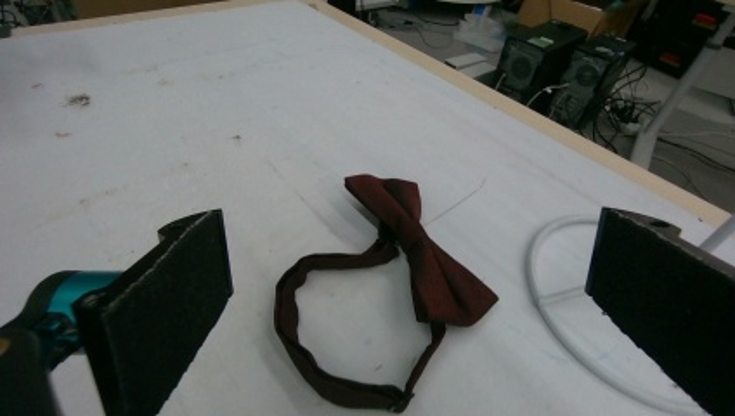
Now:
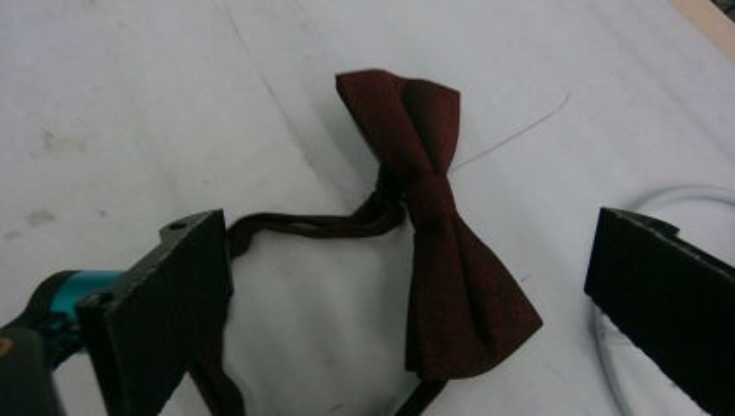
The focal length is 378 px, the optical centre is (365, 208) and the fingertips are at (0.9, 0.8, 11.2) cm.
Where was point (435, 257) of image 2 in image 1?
[421, 261]
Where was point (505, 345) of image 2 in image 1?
[476, 309]
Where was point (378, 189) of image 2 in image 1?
[379, 236]
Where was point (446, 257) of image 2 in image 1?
[427, 258]
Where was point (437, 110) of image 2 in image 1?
[405, 191]
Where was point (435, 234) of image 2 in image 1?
[419, 249]
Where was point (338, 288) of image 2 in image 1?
[365, 298]
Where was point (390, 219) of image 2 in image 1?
[390, 251]
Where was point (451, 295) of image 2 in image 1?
[435, 279]
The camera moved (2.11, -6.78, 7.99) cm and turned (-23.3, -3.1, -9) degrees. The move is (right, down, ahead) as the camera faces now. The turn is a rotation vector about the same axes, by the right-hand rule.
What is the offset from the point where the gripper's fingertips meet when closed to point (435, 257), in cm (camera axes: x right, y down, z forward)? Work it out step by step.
In image 1: (421, 261)
Lens distortion: small
With the camera's turn undone = (421, 261) rotated by (23.3, 3.1, 9) degrees = (447, 115)
Disparity in y = 115 - 257 = -142 px
Pixels from centre = 115 - 208 = -93 px
Depth = (focal length * move down - pixels from centre * move ahead) / disparity = (378 * (-6.78) - (-93) * 7.99) / (-142) = (-2562.84 - (-743.07)) / (-142) = -1819.77 / (-142) = 12.8 cm
Right of the camera = (x - centre x) * depth / focal length = (435 - 365) * 12.8 / 378 = 2.4 cm
Down from the camera = (y - centre y) * depth / focal length = (257 - 208) * 12.8 / 378 = 1.7 cm
Offset = (right, down, depth) - fingertips = (2.4, 1.7, 12.8) - (0.9, 0.8, 11.2) = (1.5, 0.9, 1.6) cm
Between the fingers? maybe
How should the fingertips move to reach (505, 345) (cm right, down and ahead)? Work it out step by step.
In image 1: (476, 309)
Lens distortion: small
With the camera's turn undone = (476, 309) rotated by (23.3, 3.1, 9) degrees = (490, 171)
Disparity in y = 171 - 345 = -174 px
Pixels from centre = 171 - 208 = -37 px
Depth = (focal length * move down - pixels from centre * move ahead) / disparity = (378 * (-6.78) - (-37) * 7.99) / (-174) = (-2562.84 - (-295.63)) / (-174) = -2267.21 / (-174) = 13.0 cm
Right of the camera = (x - centre x) * depth / focal length = (505 - 365) * 13.0 / 378 = 4.8 cm
Down from the camera = (y - centre y) * depth / focal length = (345 - 208) * 13.0 / 378 = 4.7 cm
Offset = (right, down, depth) - fingertips = (4.8, 4.7, 13.0) - (0.9, 0.8, 11.2) = (3.9, 3.9, 1.8) cm
Between the fingers? no
